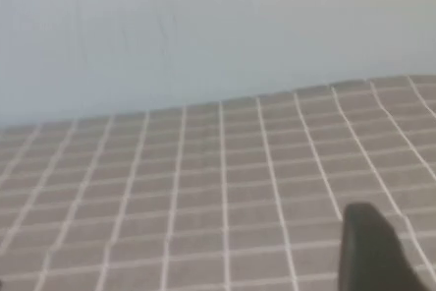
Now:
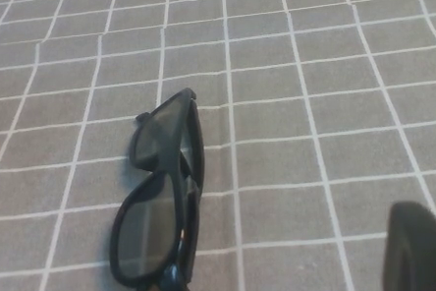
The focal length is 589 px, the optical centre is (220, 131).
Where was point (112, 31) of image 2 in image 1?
[118, 239]
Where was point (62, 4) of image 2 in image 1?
[73, 211]
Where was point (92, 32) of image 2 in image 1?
[100, 240]
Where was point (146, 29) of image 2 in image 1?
[151, 237]
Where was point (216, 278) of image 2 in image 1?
out of view
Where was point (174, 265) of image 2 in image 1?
out of view
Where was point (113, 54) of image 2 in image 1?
[118, 263]
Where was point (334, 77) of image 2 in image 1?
out of view
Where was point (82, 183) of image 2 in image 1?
out of view
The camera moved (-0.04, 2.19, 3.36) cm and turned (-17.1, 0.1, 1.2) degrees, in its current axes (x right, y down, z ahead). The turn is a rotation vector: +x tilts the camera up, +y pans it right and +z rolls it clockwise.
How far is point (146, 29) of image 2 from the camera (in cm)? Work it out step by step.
Match in image 1: (151, 237)
Lens distortion: small
With the camera's turn undone = (151, 237) rotated by (17.1, -0.1, -1.2) degrees = (151, 61)
Shift in y = 61 - 29 = 32 px
Pixels from centre = 61 - 131 = -70 px
Depth = (focal length · move down - pixels from centre · move ahead) / shift = (589 · 2.19 - (-70) · 3.36) / 32 = (1289.91 - (-235.2)) / 32 = 1525.11 / 32 = 47.7 cm
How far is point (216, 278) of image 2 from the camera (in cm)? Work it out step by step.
Match in image 1: out of view, so can't triangulate
Depth by eye ≈ 28.4 cm
